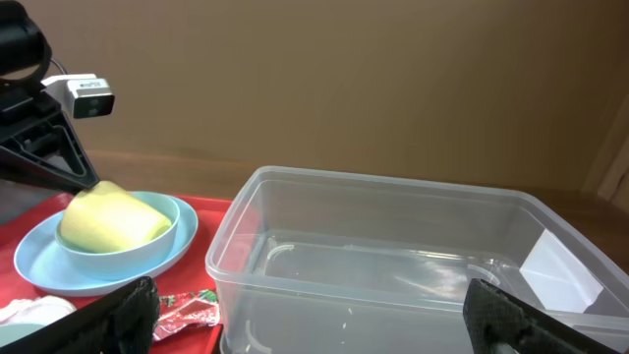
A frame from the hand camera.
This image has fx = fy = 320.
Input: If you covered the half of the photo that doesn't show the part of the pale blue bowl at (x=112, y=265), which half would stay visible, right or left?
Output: left
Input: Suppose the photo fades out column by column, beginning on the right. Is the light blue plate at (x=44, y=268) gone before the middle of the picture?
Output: no
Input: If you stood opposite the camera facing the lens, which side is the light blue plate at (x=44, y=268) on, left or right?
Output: right
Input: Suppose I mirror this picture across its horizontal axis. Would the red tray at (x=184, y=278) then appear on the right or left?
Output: left
